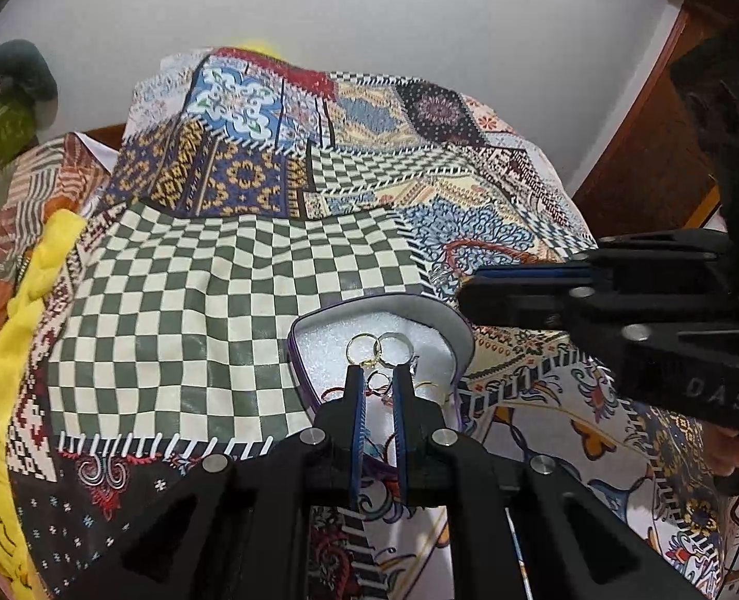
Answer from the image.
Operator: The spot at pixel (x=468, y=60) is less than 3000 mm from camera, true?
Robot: yes
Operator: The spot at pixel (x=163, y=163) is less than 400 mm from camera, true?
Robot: yes
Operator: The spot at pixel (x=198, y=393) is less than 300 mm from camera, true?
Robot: yes
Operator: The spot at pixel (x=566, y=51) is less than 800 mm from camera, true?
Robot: no
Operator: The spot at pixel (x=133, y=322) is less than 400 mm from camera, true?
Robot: yes
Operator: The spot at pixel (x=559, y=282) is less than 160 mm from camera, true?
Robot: yes
